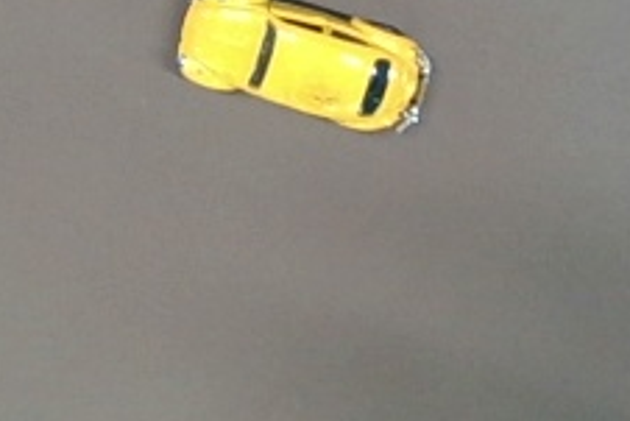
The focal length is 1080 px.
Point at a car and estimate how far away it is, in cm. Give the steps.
Location: (305, 51)
Edges: (183, 23), (425, 92)
Span in the image = sqrt((425 - 183)**2 + (92 - 23)**2) = 252 px
Actual span ~ 11.1 cm
Distance from the camera = focal length * actual span / span in the image = 1080 * 11.1 / 252 = 47.6 cm
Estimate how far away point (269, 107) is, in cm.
49.8
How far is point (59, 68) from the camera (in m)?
0.501
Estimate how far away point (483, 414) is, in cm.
52.3
